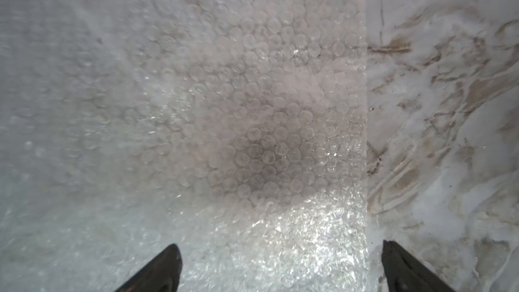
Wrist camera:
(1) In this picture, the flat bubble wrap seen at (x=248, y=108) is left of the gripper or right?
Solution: Left
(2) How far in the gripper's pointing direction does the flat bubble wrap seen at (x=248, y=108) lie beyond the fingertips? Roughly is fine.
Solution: 81 millimetres
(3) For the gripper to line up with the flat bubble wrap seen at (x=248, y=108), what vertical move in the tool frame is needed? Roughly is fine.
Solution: 36 millimetres up
